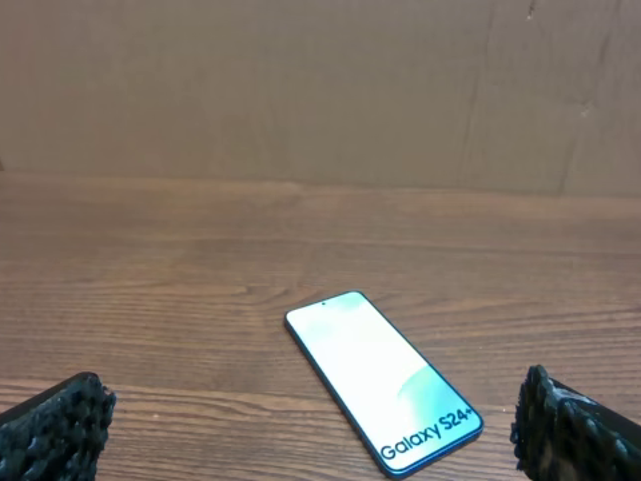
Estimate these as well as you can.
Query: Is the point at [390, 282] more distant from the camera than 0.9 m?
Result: no
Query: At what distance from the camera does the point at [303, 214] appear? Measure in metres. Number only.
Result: 0.540
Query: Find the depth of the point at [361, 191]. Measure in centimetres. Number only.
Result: 60.0
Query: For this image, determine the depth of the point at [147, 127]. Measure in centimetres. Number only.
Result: 60.4
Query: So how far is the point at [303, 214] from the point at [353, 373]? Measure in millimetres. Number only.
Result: 266
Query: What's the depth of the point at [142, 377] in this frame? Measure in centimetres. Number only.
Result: 31.1
